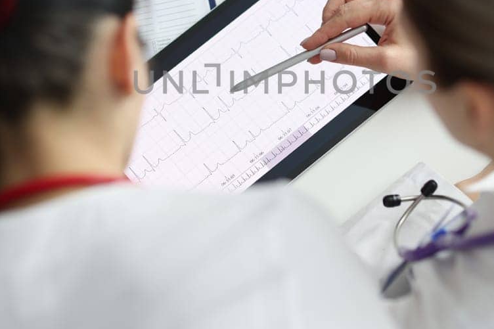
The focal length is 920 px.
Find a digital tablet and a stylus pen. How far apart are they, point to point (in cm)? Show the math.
Digital tablet: pixel (261, 112), depth ≈ 86.0 cm
Stylus pen: pixel (297, 59), depth ≈ 85.0 cm
Gap across the image ≈ 6.1 cm
Depth gap = 86.0 - 85.0 = 1.0 cm
Straight-line distance = sqrt(gap across the image^2 + depth gap^2) = sqrt(6.1^2 + 1.0^2) = 6.2 cm
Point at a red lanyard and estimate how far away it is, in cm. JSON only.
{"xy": [40, 189], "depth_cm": 60.2}
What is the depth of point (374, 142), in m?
0.859
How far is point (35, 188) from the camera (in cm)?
60.2
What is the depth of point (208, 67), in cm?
87.3
